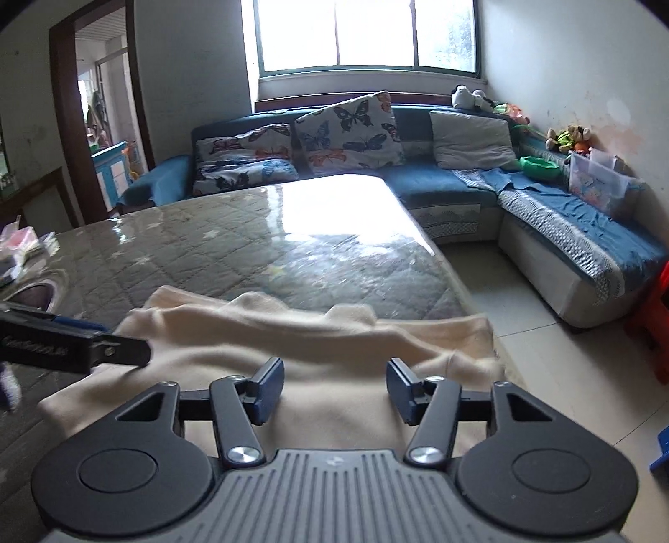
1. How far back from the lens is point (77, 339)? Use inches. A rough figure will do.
Roughly 4 in
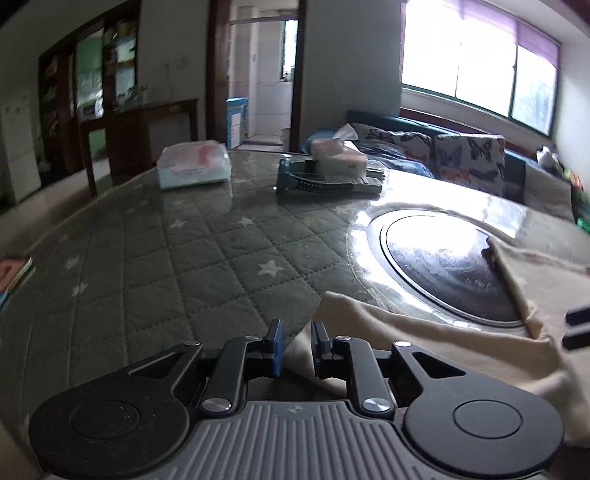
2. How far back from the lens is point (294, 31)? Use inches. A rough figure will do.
Roughly 113 in
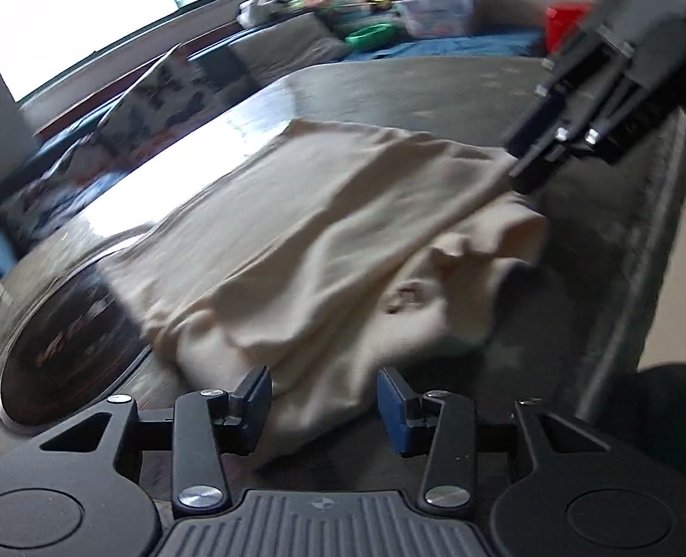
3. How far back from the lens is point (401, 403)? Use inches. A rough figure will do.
Roughly 4 in
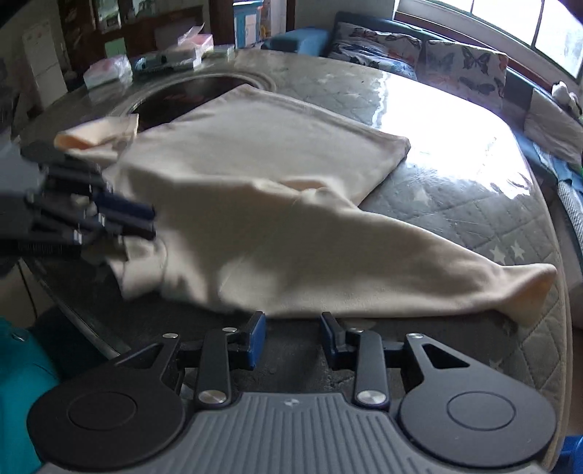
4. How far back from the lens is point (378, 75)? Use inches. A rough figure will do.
Roughly 19 in
